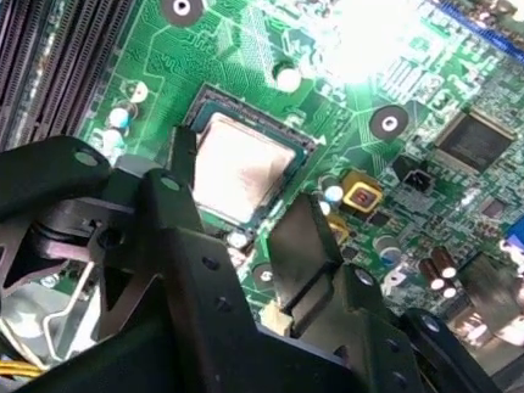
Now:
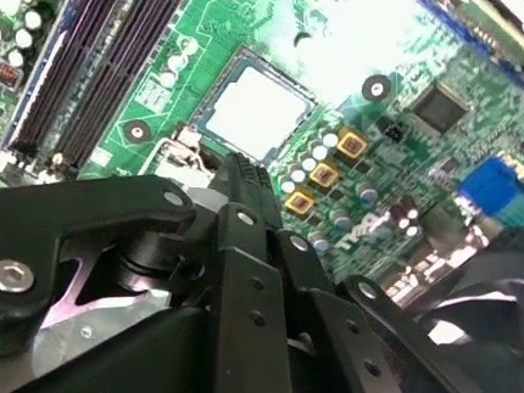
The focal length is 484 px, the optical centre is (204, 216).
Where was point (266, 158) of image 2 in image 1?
[253, 219]
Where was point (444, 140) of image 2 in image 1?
[484, 178]
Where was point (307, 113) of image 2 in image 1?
[301, 161]
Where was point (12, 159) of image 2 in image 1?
out of view
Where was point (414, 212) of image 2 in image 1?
[451, 269]
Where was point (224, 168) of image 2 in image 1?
hidden
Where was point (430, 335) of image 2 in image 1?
out of view
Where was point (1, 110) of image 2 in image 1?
out of view
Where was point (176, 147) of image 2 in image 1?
hidden
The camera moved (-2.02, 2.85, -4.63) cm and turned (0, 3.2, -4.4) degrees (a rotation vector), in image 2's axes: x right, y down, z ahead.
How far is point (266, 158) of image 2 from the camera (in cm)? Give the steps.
Match in image 1: (253, 219)
Lens distortion: small
Without the rotation = (253, 219) rotated by (0, -3.2, 4.4) degrees = (225, 222)
Shift in y = 222 − 158 = 64 px
Pixels from centre = 222 − 216 = 6 px
Depth = (focal length × move down − pixels from centre × move ahead) / shift = (484 × 2.85 − 6 × (-4.63)) / 64 = (1379.4 − (-27.78)) / 64 = 1407.18 / 64 = 22.0 cm
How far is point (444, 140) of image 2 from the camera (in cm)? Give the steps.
Match in image 1: (484, 178)
Lens distortion: small
Without the rotation = (484, 178) rotated by (0, -3.2, 4.4) degrees = (451, 199)
Shift in y = 199 − 140 = 59 px
Pixels from centre = 199 − 216 = -17 px
Depth = (focal length × move down − pixels from centre × move ahead) / shift = (484 × 2.85 − (-17) × (-4.63)) / 59 = (1379.4 − 78.71) / 59 = 1300.69 / 59 = 22.0 cm
